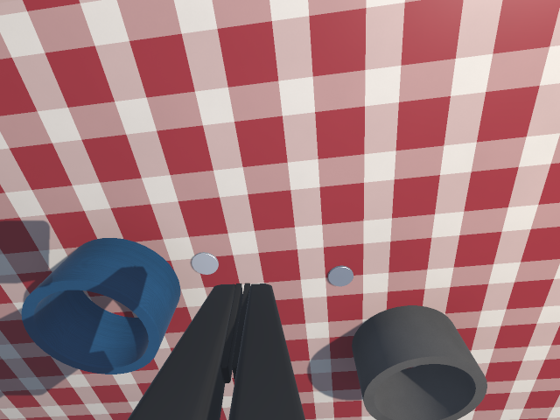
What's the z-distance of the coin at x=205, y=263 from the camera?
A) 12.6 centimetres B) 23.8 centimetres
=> B) 23.8 centimetres
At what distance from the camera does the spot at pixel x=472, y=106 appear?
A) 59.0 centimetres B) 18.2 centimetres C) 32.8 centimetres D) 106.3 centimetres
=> B) 18.2 centimetres
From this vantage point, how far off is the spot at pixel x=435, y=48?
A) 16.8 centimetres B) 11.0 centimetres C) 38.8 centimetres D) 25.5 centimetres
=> A) 16.8 centimetres
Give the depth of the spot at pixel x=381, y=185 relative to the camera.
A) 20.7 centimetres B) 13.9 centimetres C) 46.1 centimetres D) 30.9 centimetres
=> A) 20.7 centimetres
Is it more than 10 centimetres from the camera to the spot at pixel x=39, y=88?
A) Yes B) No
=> A) Yes
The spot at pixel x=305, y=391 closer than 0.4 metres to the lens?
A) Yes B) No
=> A) Yes
